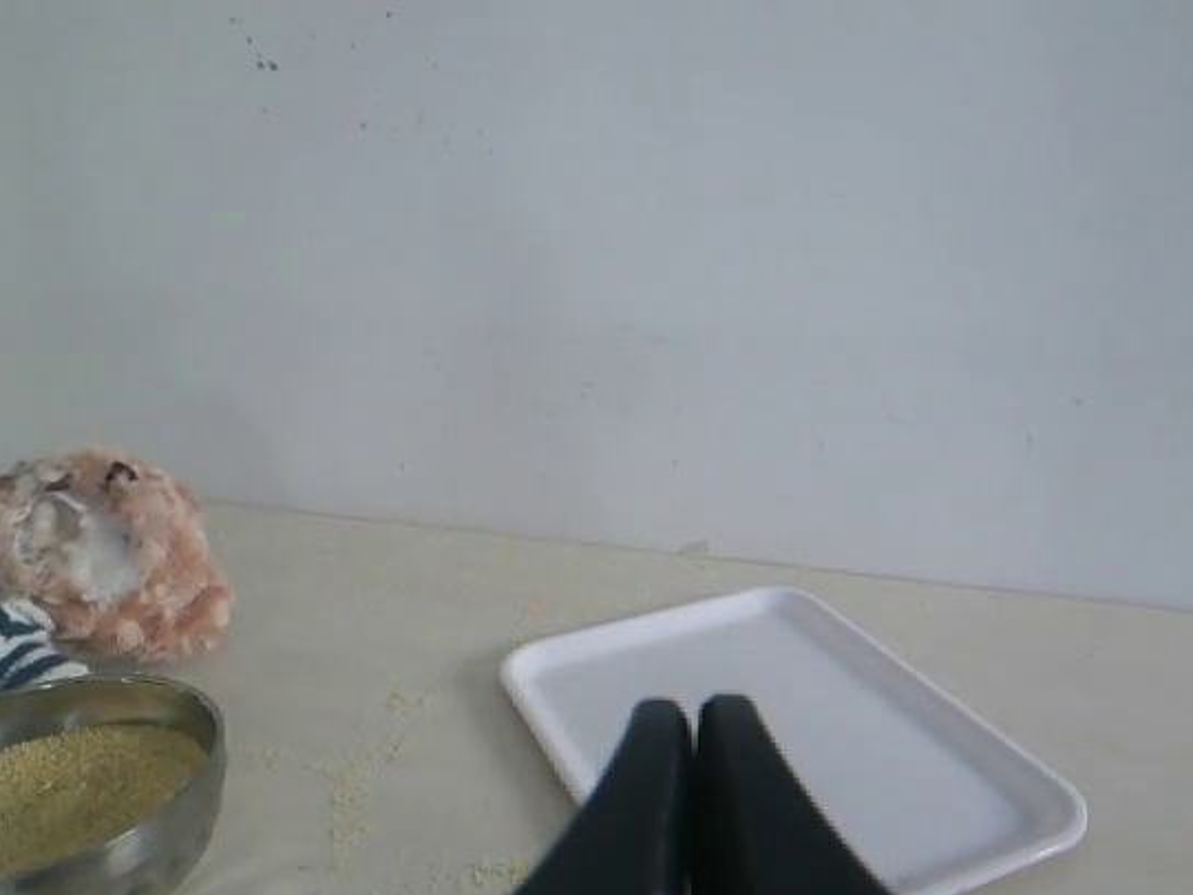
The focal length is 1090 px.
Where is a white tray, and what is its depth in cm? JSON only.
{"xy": [948, 807], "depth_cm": 48.1}
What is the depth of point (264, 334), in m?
0.757
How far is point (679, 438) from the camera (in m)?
0.702
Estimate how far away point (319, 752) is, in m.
0.529
